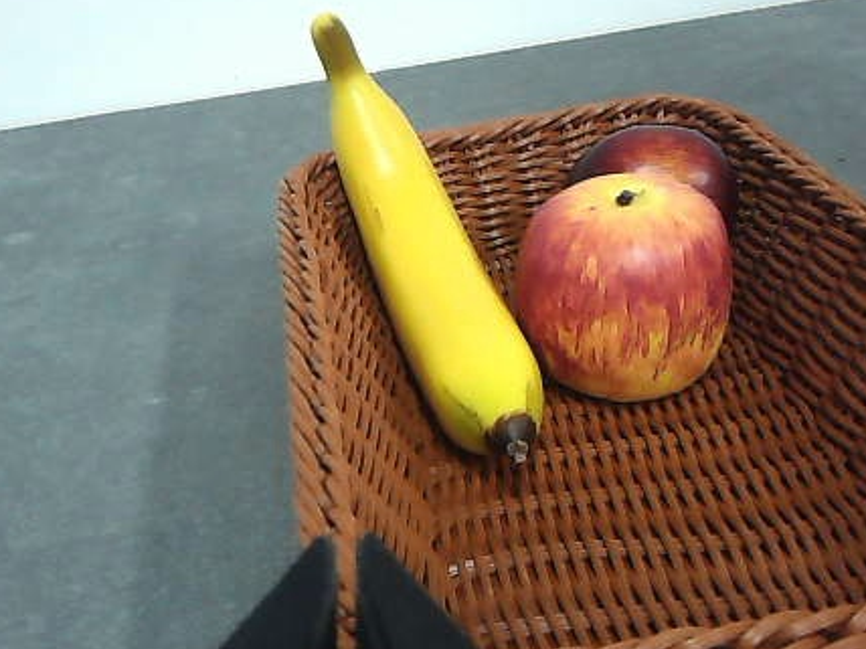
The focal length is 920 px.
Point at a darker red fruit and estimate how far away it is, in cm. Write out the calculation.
Position in the image: (660, 156)
Edge pixels: (595, 144), (733, 185)
Size in pixels = sqrt((733 - 595)^2 + (185 - 144)^2) = 144 px
Physical size ≈ 5.1 cm
Distance from the camera = focal length * physical size / size in pixels = 920 * 5.1 / 144 = 32.6 cm
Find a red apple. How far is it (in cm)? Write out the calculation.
Position in the image: (622, 286)
Edge pixels: (623, 174), (623, 401)
Size in pixels = 401 - 174 = 227 px
Physical size ≈ 7.5 cm
Distance from the camera = focal length * physical size / size in pixels = 920 * 7.5 / 227 = 30.4 cm
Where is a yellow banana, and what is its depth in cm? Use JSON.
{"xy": [429, 271], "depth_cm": 32.2}
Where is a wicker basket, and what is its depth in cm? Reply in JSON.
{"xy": [818, 625], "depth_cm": 17.6}
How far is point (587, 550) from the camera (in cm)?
26.5
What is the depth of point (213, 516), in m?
0.310
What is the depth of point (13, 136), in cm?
70.4
